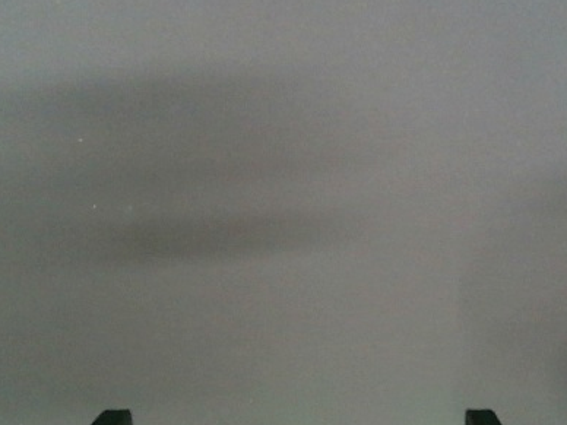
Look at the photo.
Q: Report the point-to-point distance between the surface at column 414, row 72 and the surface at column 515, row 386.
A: 30.6 cm
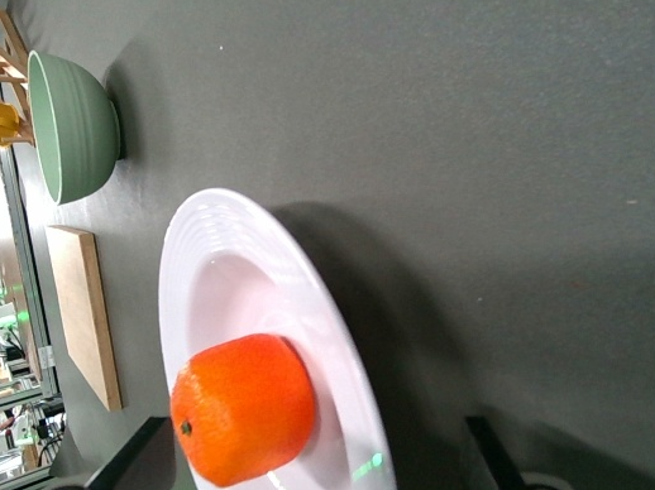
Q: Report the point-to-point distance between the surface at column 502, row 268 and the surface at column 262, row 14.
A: 16.6 cm
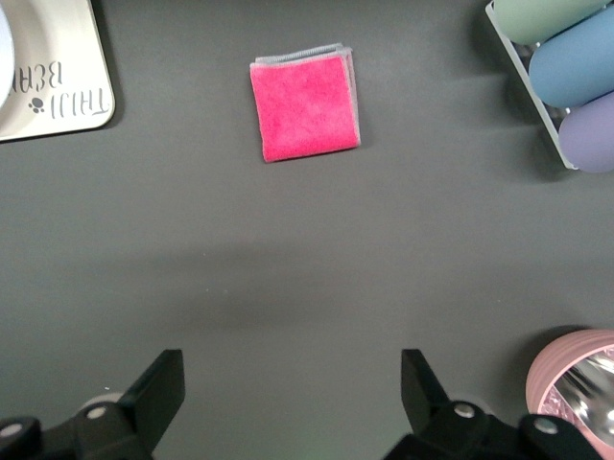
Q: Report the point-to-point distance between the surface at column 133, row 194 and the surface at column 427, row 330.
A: 44.5 cm
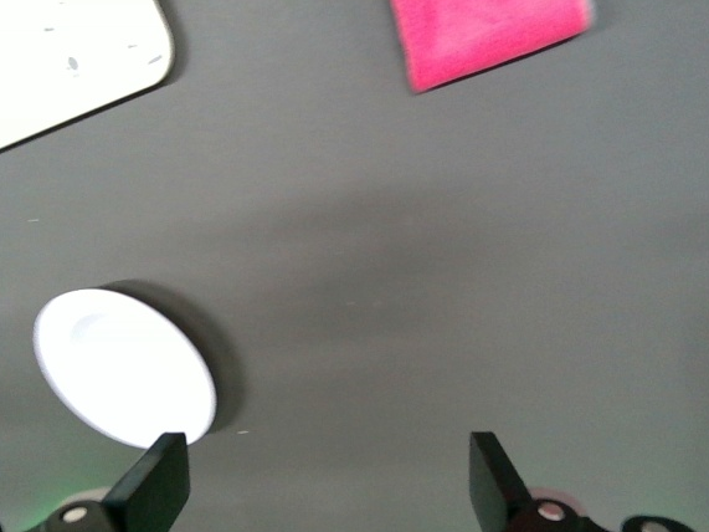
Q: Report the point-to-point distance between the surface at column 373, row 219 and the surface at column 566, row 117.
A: 16.8 cm
